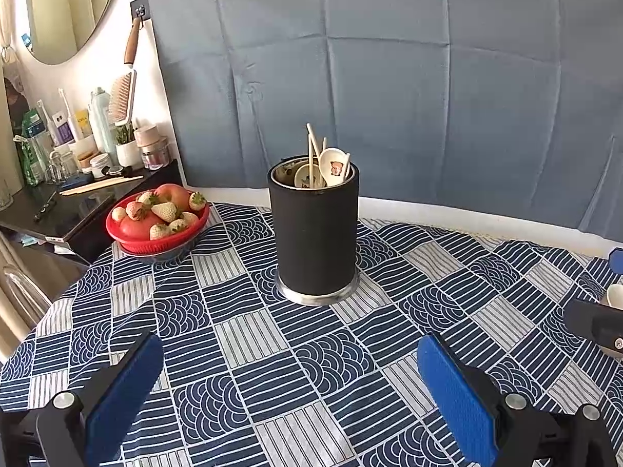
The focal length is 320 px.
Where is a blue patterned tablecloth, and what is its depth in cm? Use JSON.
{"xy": [290, 373], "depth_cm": 32.4}
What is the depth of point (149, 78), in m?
0.608
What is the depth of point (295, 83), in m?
0.518
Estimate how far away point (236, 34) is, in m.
0.491
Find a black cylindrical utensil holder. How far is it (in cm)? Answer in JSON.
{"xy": [315, 230], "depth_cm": 34.6}
